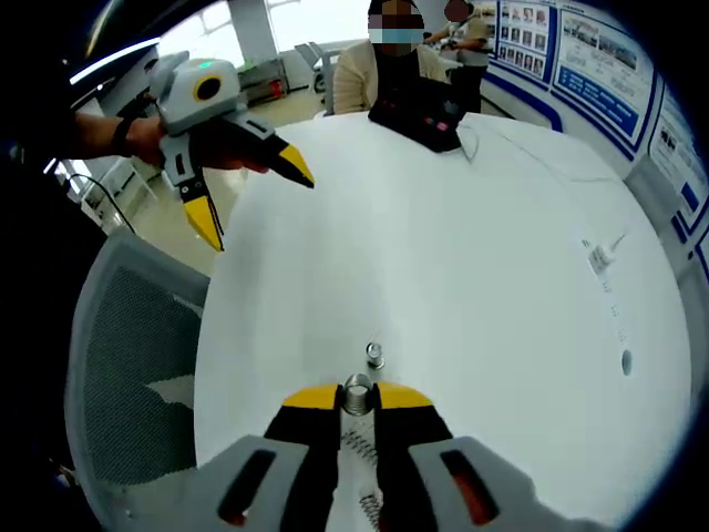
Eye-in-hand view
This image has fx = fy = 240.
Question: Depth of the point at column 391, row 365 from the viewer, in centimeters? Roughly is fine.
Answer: The point at column 391, row 365 sits about 21 cm away.

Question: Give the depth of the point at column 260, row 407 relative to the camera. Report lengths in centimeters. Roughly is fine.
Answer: Looks like 19 cm.

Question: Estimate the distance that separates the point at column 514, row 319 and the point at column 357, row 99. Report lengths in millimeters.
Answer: Roughly 833 mm in a straight line.

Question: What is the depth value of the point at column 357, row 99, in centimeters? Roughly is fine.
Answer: It's about 66 cm away.

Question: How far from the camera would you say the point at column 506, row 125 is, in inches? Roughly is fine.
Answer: Roughly 18 in.

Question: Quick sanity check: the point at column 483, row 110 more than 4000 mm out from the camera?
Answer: no

